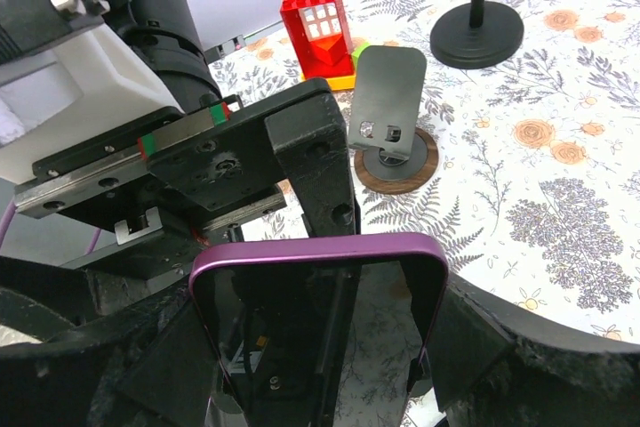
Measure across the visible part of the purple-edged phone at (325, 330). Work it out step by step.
Physical span ≈ 6.8 cm
Endpoints: (206, 330), (430, 330)
Apparent span = 430 - 206 = 224 px
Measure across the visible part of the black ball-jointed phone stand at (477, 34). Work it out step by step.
Physical span ≈ 11.0 cm
Endpoints: (430, 34), (523, 34)
Apparent span = 523 - 430 = 93 px
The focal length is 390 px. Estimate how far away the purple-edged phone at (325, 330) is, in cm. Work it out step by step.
Depth = focal length · physical span / apparent span = 390 · 6.8 / 224 = 11.8 cm
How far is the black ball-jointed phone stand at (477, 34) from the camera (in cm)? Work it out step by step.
Depth = focal length · physical span / apparent span = 390 · 11.0 / 93 = 46.1 cm
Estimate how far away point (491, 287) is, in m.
0.344
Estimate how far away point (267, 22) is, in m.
0.704
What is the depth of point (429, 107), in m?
0.462
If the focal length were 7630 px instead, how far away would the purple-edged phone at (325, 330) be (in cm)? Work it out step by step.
Depth = focal length · physical span / apparent span = 7630 · 6.8 / 224 = 231.6 cm
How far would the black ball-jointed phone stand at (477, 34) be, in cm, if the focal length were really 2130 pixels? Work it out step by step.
Depth = focal length · physical span / apparent span = 2130 · 11.0 / 93 = 251.9 cm
